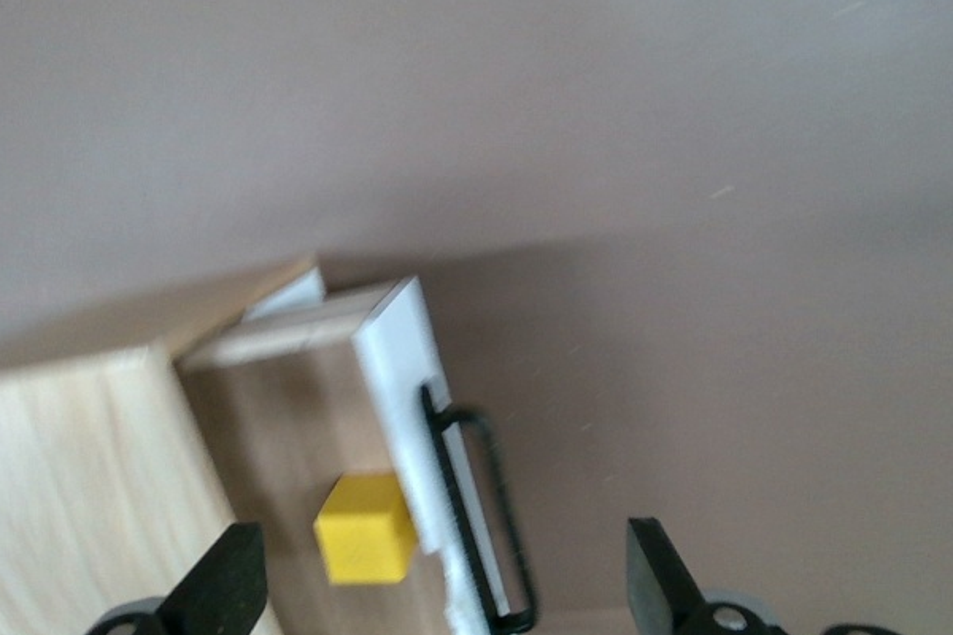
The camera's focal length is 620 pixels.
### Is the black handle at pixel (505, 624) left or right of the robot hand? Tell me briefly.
Right, that's it.

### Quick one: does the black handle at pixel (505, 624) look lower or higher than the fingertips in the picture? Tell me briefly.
In the picture, the black handle at pixel (505, 624) appears lower than the fingertips.

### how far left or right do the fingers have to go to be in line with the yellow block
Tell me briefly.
For the yellow block: 65 millimeters to the left.

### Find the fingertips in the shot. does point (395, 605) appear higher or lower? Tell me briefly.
In the shot, point (395, 605) appears lower than the fingertips.

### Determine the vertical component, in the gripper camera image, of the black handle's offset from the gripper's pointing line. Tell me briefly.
179 millimeters down in the tool frame.

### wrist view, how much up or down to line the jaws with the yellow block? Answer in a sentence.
Jog 108 millimeters down.

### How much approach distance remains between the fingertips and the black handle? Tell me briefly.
223 millimeters more.

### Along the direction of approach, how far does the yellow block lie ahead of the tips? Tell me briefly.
Approx. 216 millimeters.

